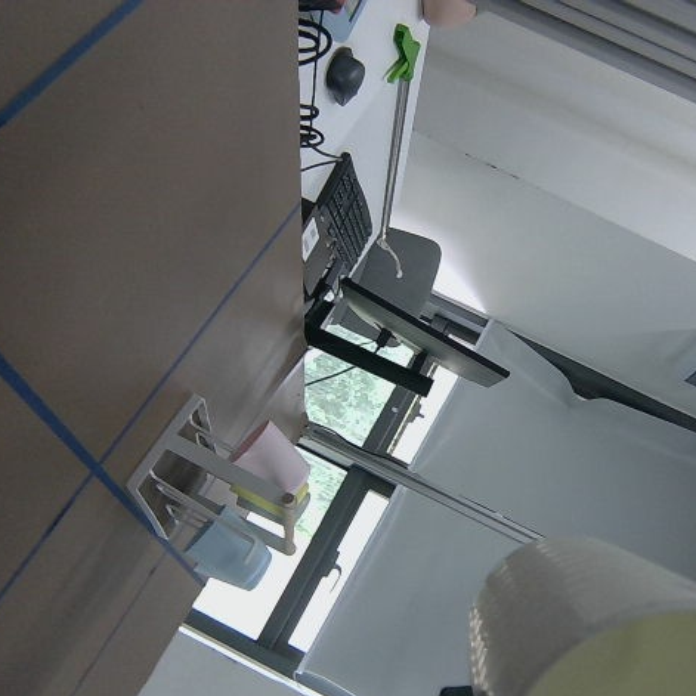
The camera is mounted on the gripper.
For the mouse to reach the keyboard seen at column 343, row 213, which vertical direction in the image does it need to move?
down
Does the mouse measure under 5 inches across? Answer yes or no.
yes
